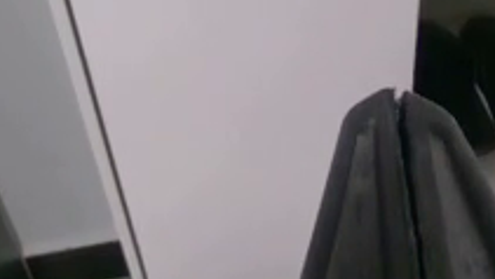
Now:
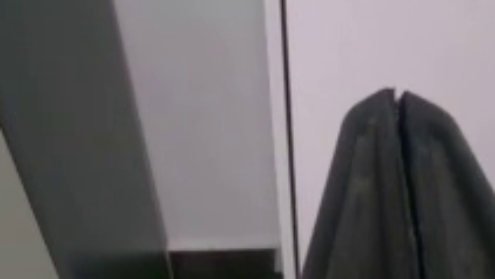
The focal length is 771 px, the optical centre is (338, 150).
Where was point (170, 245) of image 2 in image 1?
[25, 250]
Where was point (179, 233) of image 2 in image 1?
[32, 237]
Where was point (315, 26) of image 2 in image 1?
out of view
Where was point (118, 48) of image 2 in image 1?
out of view
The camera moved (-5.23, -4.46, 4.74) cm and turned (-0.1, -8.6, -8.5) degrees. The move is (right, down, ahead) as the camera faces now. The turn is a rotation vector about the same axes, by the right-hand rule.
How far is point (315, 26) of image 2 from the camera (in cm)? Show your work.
In image 1: out of view, so can't triangulate
Depth ≈ 48.2 cm
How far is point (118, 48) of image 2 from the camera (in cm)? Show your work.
In image 1: out of view, so can't triangulate
Depth ≈ 81.7 cm
